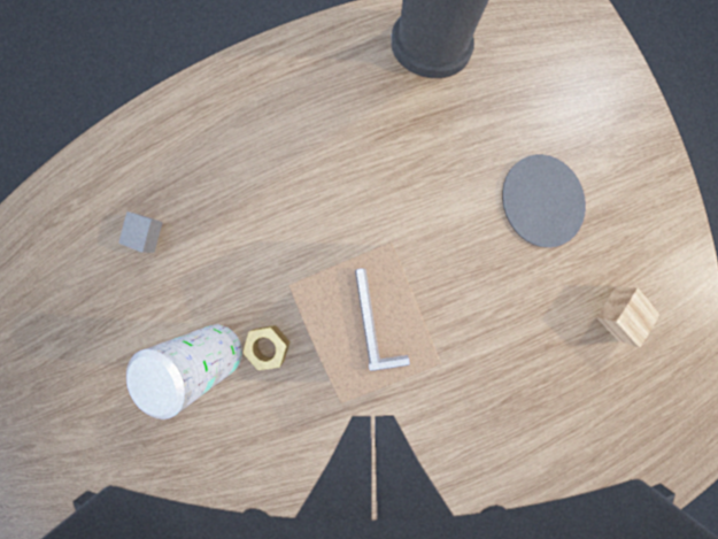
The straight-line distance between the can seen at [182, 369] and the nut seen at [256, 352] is 0.12 m.
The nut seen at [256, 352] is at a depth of 0.35 m.
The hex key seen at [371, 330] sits 0.29 m from the camera.
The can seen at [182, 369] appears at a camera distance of 0.24 m.
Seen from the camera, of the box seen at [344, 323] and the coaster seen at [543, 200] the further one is the coaster.
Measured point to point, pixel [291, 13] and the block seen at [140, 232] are 1.24 m apart.
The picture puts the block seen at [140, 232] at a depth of 0.34 m.
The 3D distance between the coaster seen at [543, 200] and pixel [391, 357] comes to 0.22 m.
